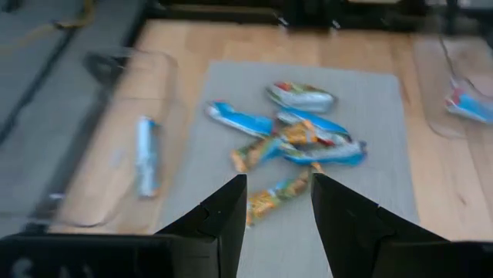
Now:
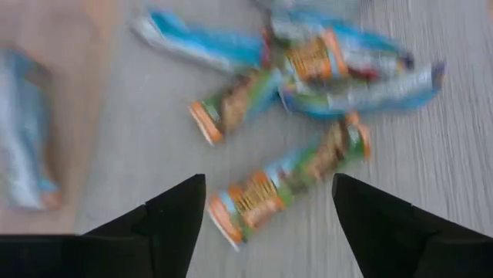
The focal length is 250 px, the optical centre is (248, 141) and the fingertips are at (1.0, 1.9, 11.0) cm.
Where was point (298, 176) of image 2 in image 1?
[284, 192]
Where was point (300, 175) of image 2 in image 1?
[285, 191]
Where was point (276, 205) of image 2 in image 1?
[271, 206]
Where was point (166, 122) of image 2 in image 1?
[217, 160]
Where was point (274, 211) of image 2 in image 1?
[270, 209]
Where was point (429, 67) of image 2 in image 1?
[359, 141]
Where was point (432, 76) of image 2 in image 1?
[360, 146]
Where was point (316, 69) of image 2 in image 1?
[298, 138]
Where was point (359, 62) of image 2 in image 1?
[324, 136]
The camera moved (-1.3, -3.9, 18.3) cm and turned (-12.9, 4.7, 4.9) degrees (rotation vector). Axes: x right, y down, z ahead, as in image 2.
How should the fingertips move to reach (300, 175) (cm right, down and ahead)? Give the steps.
Match in image 1: (285, 191)
Lens distortion: small
With the camera's turn undone = (285, 191) rotated by (12.9, -4.7, -4.9) degrees = (265, 132)
Disparity in y = 132 - 175 = -43 px
Pixels from centre = 132 - 141 = -9 px
Depth = (focal length * move down - pixels from centre * move ahead) / disparity = (250 * (-3.9) - (-9) * 18.3) / (-43) = (-975 - (-164.7)) / (-43) = -810.3 / (-43) = 18.8 cm
Right of the camera = (x - centre x) * depth / focal length = (300 - 248) * 18.8 / 250 = 3.9 cm
Down from the camera = (y - centre y) * depth / focal length = (175 - 141) * 18.8 / 250 = 2.6 cm
Offset = (right, down, depth) - fingertips = (3.9, 2.6, 18.8) - (1.0, 1.9, 11.0) = (2.9, 0.7, 7.8) cm
If I closed now, would that point be between the fingertips? no
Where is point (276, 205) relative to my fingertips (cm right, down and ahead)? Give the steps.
Match in image 1: (271, 206)
Lens distortion: small
With the camera's turn undone = (271, 206) rotated by (12.9, -4.7, -4.9) degrees = (253, 147)
Disparity in y = 147 - 205 = -58 px
Pixels from centre = 147 - 141 = 6 px
Depth = (focal length * move down - pixels from centre * move ahead) / disparity = (250 * (-3.9) - 6 * 18.3) / (-58) = (-975 - 109.8) / (-58) = -1084.8 / (-58) = 18.7 cm
Right of the camera = (x - centre x) * depth / focal length = (276 - 248) * 18.7 / 250 = 2.1 cm
Down from the camera = (y - centre y) * depth / focal length = (205 - 141) * 18.7 / 250 = 4.8 cm
Offset = (right, down, depth) - fingertips = (2.1, 4.8, 18.7) - (1.0, 1.9, 11.0) = (1.1, 2.9, 7.7) cm
If I closed now, would that point be between the fingertips? no
